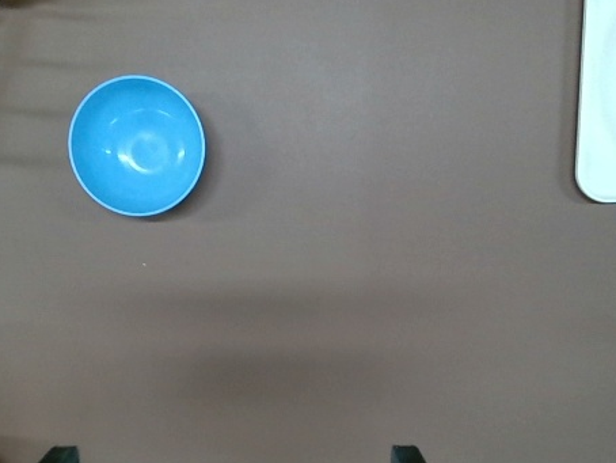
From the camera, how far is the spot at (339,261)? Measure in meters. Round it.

0.58 m

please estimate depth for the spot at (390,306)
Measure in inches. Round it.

23 in

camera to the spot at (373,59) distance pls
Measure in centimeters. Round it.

56 cm

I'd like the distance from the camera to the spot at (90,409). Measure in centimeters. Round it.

58 cm

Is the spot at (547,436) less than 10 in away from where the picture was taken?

no

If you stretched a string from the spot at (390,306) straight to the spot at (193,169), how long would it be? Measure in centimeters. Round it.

26 cm

